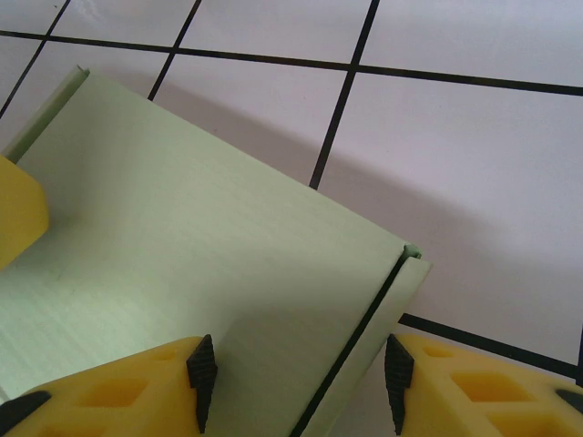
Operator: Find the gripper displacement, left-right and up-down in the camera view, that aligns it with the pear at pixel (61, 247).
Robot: not visible
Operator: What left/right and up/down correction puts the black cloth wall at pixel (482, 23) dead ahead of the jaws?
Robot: not in frame
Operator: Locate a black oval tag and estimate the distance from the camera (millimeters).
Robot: not in view
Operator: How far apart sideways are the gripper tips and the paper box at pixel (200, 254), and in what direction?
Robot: 29 mm left
